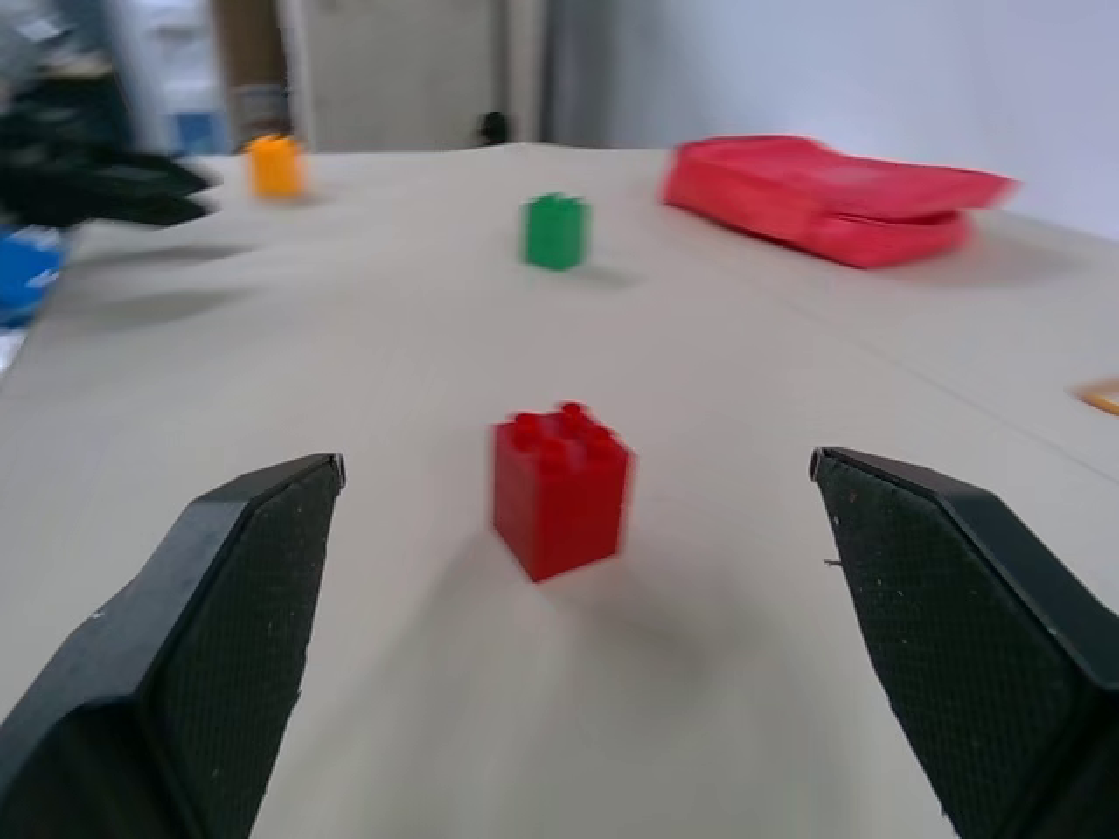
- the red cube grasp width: 4 centimetres
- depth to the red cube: 19 centimetres
